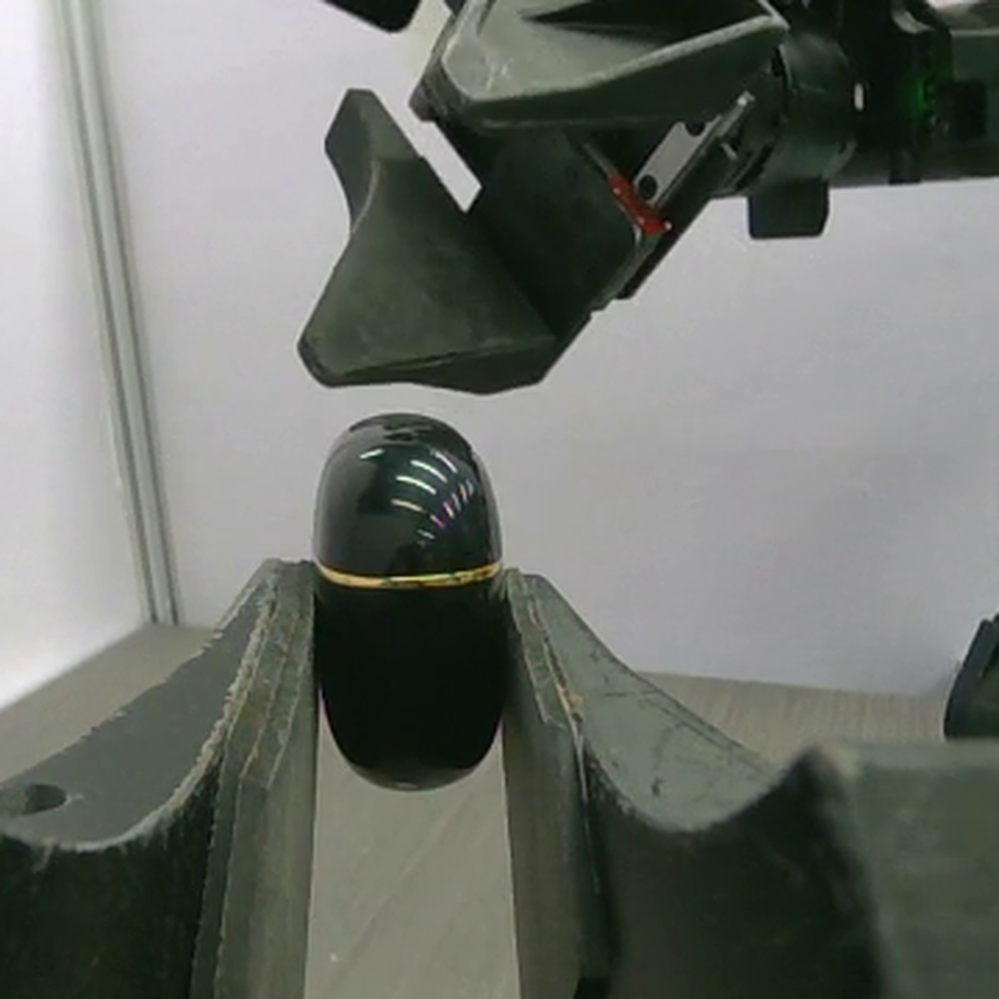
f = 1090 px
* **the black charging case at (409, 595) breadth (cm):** 2
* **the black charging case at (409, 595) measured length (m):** 0.04
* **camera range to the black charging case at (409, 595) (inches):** 5
